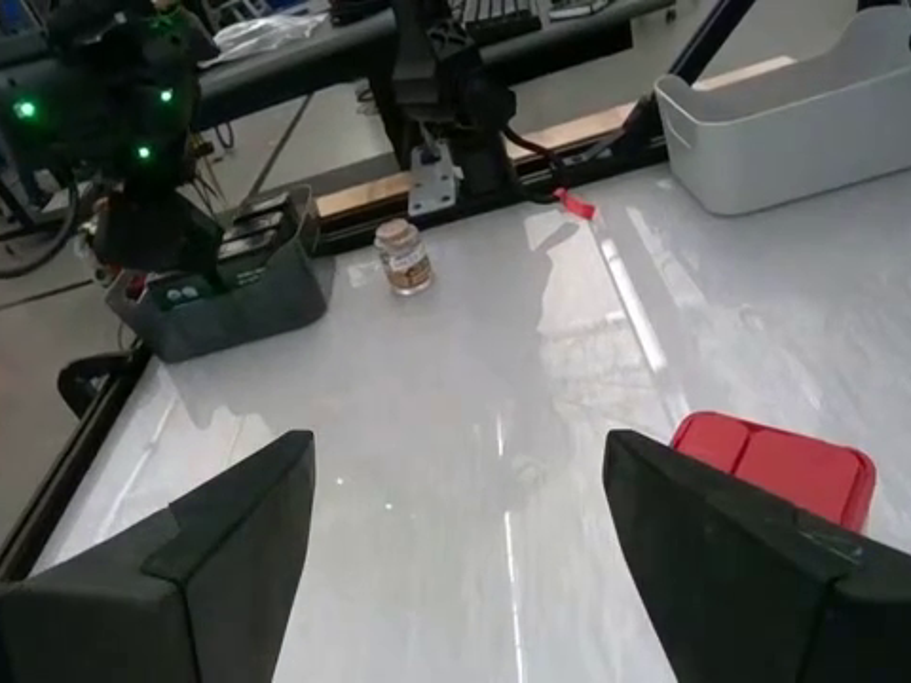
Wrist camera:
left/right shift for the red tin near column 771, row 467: Right by 12.2 cm.
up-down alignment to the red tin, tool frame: Down by 6.1 cm.
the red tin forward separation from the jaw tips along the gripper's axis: 9.7 cm.
